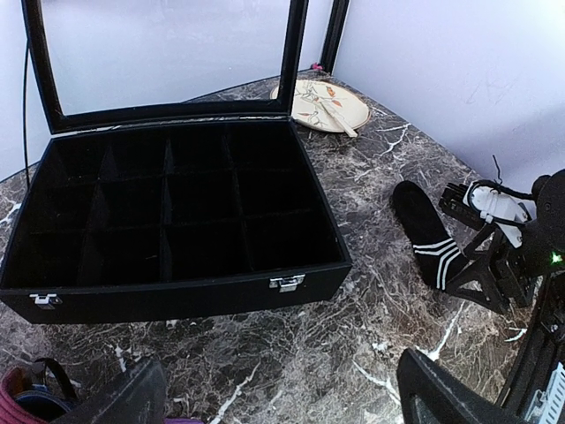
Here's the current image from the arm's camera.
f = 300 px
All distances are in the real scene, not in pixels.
Going straight from point <477, 291> to point <503, 171> covers 448 mm.
The Euclidean distance from point <163, 301> to point <474, 16> measures 736 mm.
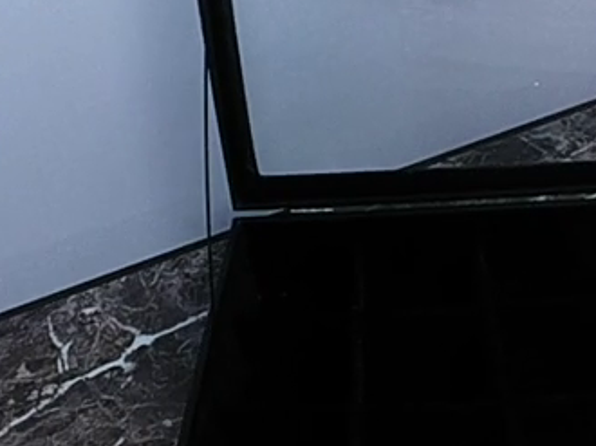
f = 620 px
Going straight from point <156, 246> to point <239, 269> covers 159 mm.
The Euclidean distance from point <22, 130> to point <18, 423> measures 225 mm.
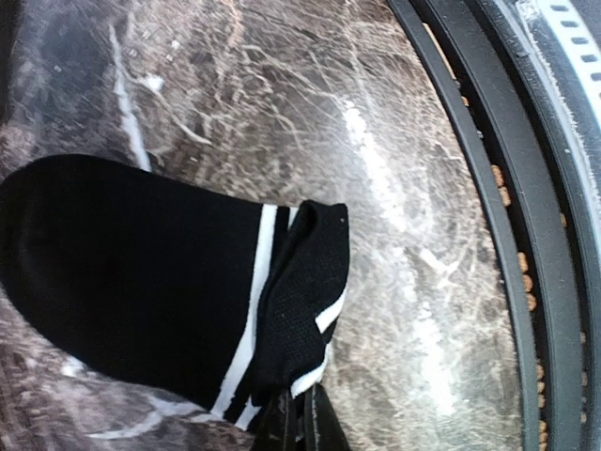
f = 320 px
Going straight from point <180, 68> to point <155, 50> covers 17 mm.
The Euclidean distance from point <378, 203> to point <413, 434> measures 88 mm.
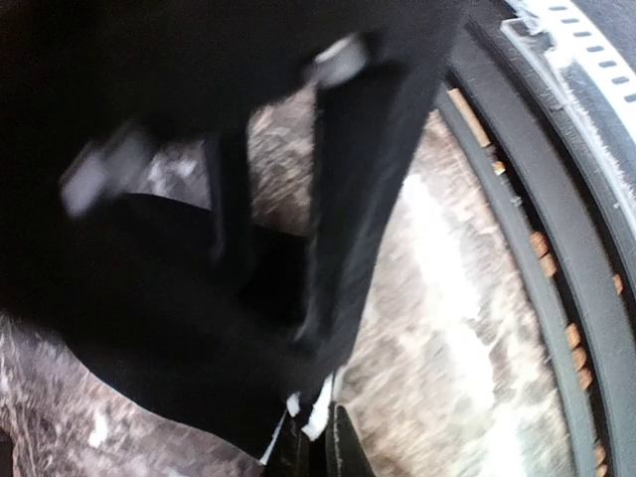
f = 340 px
Going straight from point <349, 412> to point <564, 242> covers 95 mm.
The Euclidean distance from point <69, 375> to point <278, 193> measures 122 mm.
